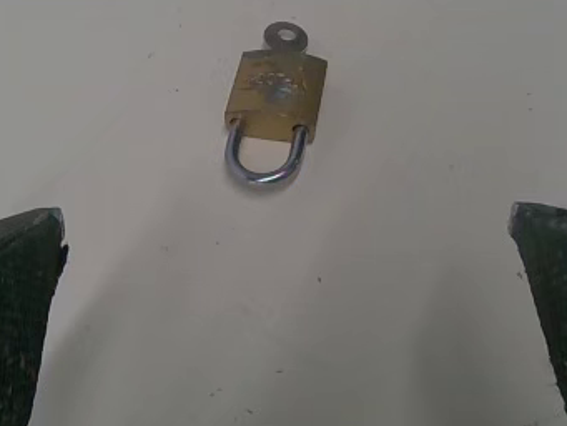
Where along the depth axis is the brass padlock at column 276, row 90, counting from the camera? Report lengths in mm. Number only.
165
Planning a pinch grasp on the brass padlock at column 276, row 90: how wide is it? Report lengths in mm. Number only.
23
